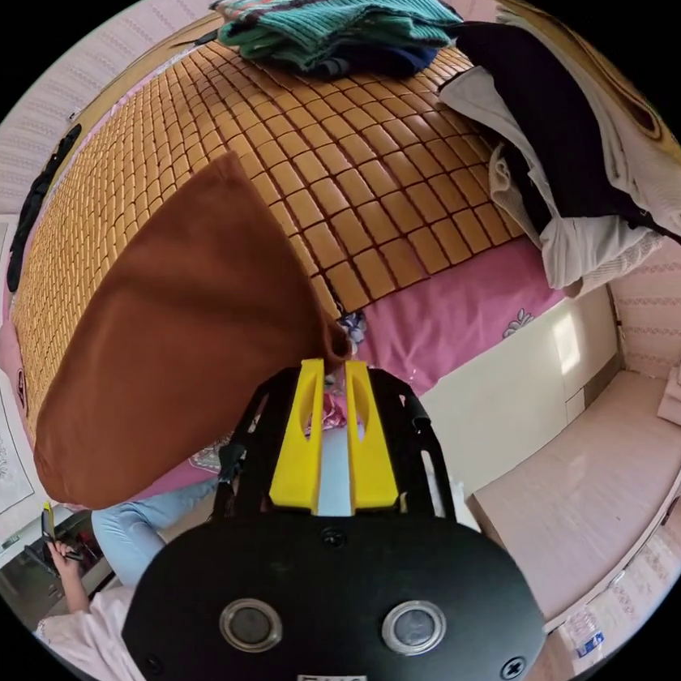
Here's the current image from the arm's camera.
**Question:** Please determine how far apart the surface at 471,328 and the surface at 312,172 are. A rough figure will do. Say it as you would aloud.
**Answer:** seventeen centimetres

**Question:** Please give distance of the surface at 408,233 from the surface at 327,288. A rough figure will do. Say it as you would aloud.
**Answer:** seven centimetres

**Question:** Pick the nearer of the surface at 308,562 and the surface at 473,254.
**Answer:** the surface at 308,562

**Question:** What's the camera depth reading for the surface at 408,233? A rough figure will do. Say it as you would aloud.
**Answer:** fifteen centimetres

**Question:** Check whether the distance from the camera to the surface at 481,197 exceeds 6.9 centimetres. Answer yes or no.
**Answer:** yes

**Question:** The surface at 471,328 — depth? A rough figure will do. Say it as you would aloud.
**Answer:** fifteen centimetres

